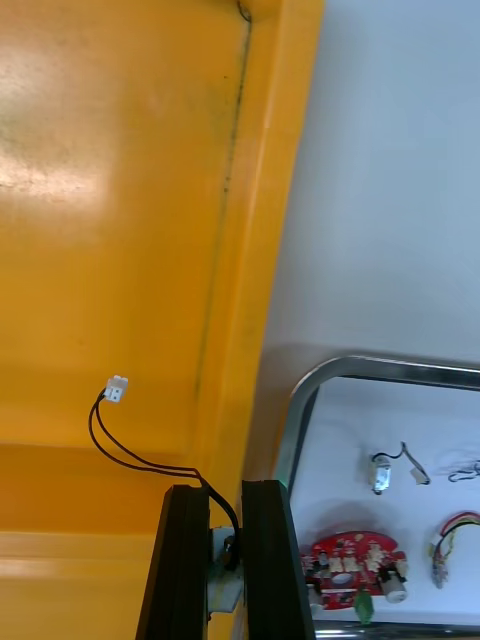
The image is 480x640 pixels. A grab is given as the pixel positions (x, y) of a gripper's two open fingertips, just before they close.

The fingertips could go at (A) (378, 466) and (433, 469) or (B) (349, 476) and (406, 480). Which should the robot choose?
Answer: B

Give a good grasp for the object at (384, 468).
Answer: [[340, 478], [416, 477]]

